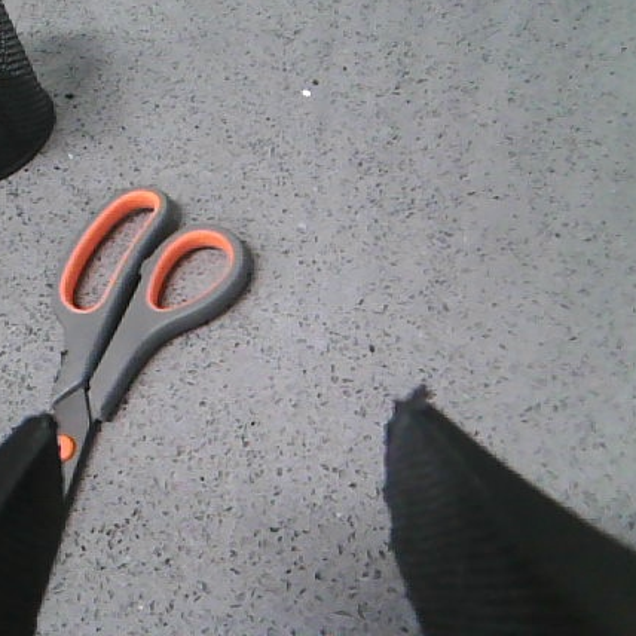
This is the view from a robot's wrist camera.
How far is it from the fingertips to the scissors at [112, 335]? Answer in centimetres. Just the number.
17.8
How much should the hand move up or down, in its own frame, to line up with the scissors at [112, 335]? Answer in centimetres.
down: 5.7
